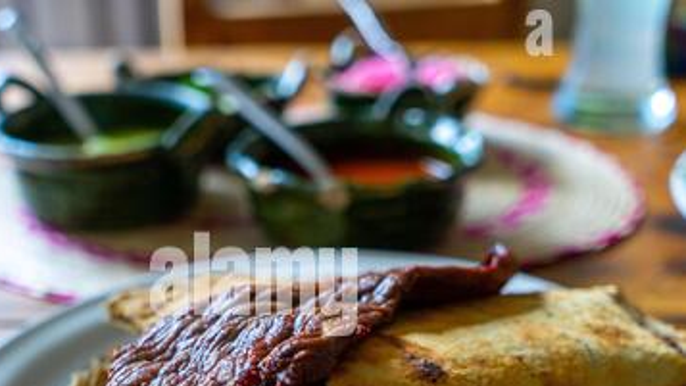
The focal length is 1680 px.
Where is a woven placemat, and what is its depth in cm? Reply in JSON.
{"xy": [498, 206], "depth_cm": 81.2}
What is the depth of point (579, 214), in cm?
79.3
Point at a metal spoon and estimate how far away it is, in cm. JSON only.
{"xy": [281, 137], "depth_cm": 79.2}
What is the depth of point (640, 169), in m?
0.856
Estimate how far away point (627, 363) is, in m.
0.562
